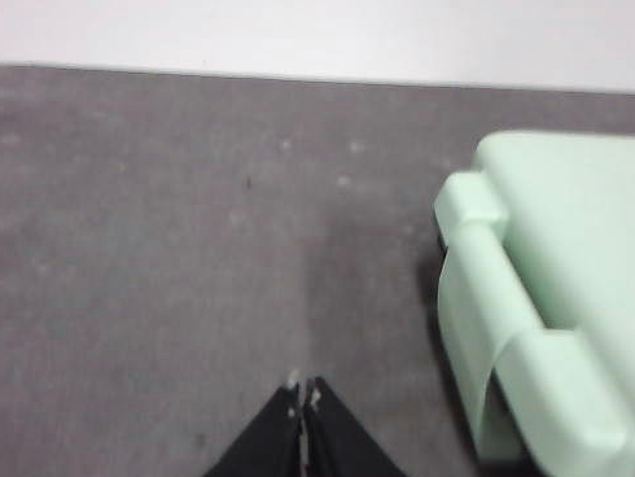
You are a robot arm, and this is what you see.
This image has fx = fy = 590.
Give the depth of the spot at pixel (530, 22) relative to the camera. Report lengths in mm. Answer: 681
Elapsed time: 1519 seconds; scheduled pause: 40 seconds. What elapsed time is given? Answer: The elapsed time is 1519 seconds.
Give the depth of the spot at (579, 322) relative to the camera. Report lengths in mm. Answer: 208
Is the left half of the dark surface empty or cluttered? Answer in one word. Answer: Empty
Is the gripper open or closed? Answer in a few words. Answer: It looks closed.
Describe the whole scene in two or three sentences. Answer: A dark grey, slightly marked surface fills most of the view, with a pale white strip along the top. A rounded, pale green object with a raised piece on its side is partly visible on the right. Two dark gripper fingers point into the view from the bottom.
